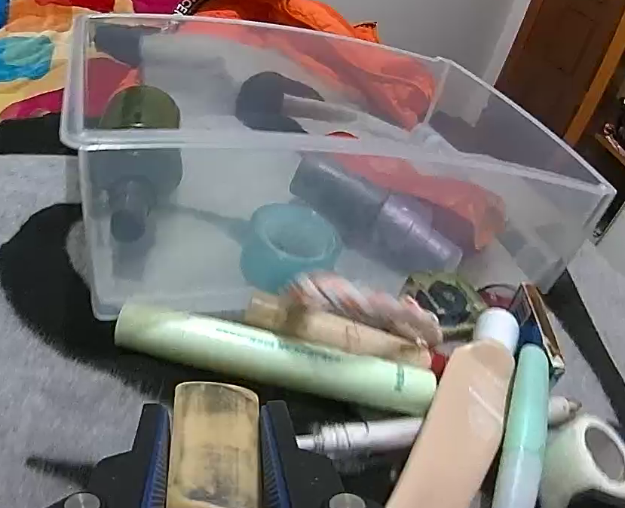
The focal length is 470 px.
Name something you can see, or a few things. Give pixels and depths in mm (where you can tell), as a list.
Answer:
- tan block [214, 455]: 105 mm
- clear bin [367, 190]

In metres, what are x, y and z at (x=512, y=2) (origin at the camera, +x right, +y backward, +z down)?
(1.129, -2.056, -1.339)

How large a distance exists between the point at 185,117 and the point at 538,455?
25.4 centimetres

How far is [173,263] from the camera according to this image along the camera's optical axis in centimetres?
14.4

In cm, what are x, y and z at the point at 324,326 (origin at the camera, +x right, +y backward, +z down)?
(0.4, -15.7, 2.4)

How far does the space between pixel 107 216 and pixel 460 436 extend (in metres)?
0.126

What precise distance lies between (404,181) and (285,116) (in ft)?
0.536

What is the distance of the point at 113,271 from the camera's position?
0.136 meters

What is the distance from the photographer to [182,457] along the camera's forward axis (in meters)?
0.103

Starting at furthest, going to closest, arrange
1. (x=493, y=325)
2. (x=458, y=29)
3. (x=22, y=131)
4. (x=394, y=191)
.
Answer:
(x=458, y=29), (x=22, y=131), (x=493, y=325), (x=394, y=191)

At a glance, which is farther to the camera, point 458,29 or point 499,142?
point 458,29

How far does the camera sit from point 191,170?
0.122 m

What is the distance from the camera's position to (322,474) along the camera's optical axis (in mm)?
88

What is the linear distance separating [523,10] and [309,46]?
2413 mm

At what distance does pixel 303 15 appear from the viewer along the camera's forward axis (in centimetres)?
52.6

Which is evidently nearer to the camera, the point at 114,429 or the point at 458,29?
the point at 114,429

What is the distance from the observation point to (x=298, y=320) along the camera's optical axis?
15.6cm

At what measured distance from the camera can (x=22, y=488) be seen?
9.3 cm
